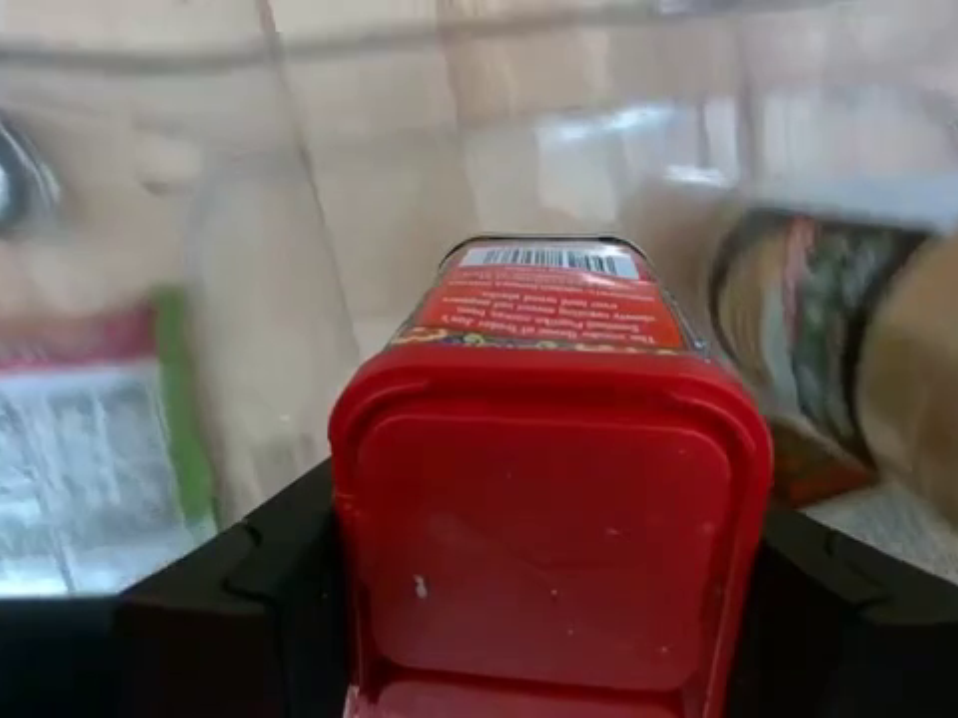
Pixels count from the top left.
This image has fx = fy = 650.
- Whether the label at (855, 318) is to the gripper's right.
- Yes
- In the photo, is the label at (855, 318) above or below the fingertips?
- Above
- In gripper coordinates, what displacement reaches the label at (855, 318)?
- 56 millimetres to the right, 25 millimetres up and 8 millimetres forward
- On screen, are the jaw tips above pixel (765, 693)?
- Yes
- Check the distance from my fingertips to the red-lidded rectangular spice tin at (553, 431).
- Roughly 45 millimetres
